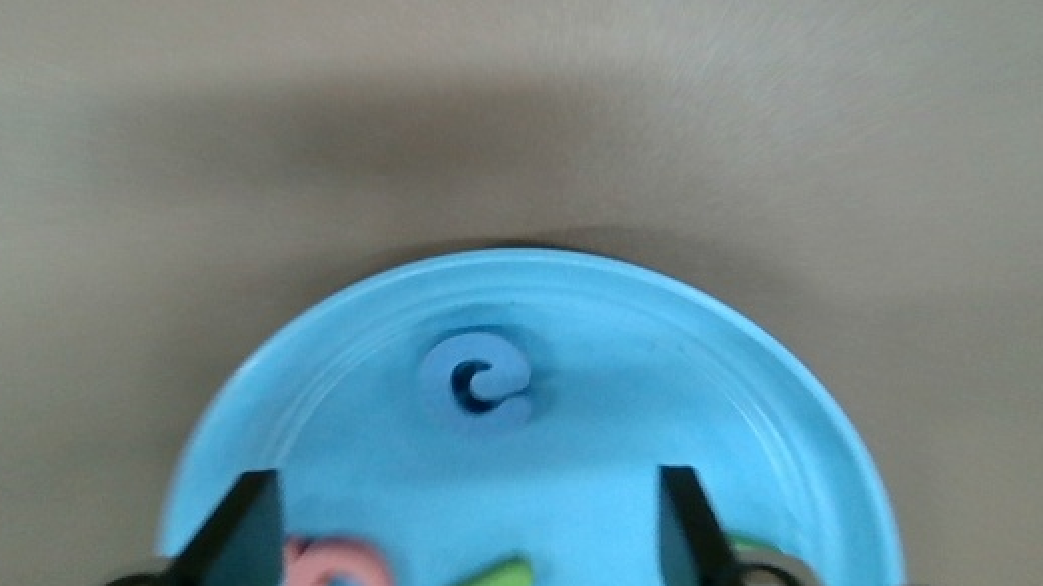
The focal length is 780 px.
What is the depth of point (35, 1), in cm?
21.9
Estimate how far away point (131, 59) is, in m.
0.22
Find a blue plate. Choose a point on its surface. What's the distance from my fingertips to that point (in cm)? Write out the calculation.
Where the fingertips would meet: at (468, 493), depth ≈ 16.4 cm
Blue plate: at (655, 377), depth ≈ 21.7 cm
Ahead = object depth − fingertip depth = 21.7 − 16.4 = 5.3 cm
Right of the fingertips ≈ 4.9 cm
Down from the fingertips ≈ -1.3 cm
Straight-line distance = √(ahead² + right² + down²) = √(5.3² + 4.9² + (-1.3)²) = 7.3 cm
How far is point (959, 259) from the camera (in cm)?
21.7
